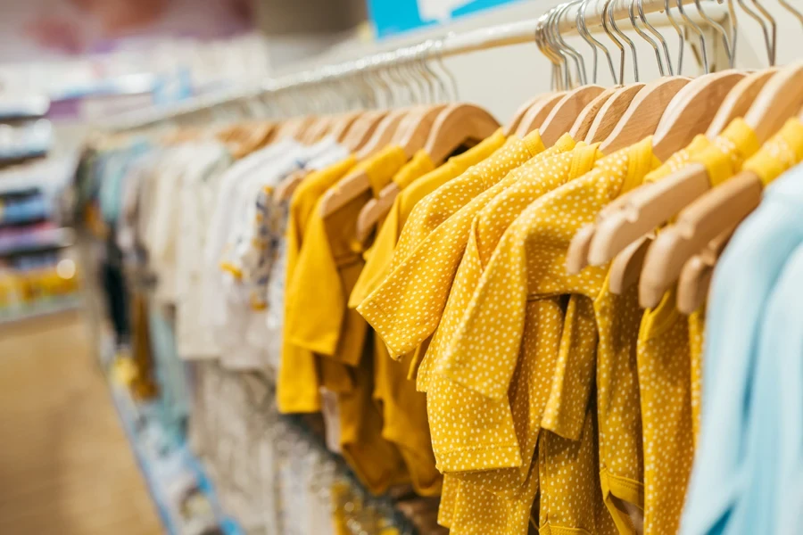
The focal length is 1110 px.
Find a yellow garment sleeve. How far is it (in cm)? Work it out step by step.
Pixel: (294, 356)
Opposite edges: (293, 411), (314, 172)
Size in the image = √((314 − 293)² + (411 − 172)²) = 240 px
Physical size ≈ 21.9 cm
Depth = focal length × physical size / size in the image = 1110 × 21.9 / 240 = 101.3 cm
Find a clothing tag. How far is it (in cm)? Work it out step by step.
Pixel: (331, 419)
Opposite edges: (326, 389), (336, 453)
Size in the image = √((336 − 326)² + (453 − 389)²) = 65 px
Physical size ≈ 6.4 cm
Depth = focal length × physical size / size in the image = 1110 × 6.4 / 65 = 109.3 cm
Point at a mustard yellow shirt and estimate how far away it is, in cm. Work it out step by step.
Pixel: (386, 368)
Opposite edges: (416, 491), (418, 154)
Size in the image = √((418 − 416)² + (491 − 154)²) = 337 px
Physical size ≈ 29.8 cm
Depth = focal length × physical size / size in the image = 1110 × 29.8 / 337 = 98.2 cm
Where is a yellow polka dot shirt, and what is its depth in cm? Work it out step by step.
Pixel: (437, 250)
Opposite edges: (382, 339), (533, 132)
Size in the image = √((533 − 382)² + (339 − 132)²) = 256 px
Physical size ≈ 18.3 cm
Depth = focal length × physical size / size in the image = 1110 × 18.3 / 256 = 79.3 cm
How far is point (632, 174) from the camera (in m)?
0.715
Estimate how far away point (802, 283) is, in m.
0.602
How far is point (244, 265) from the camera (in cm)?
107.5
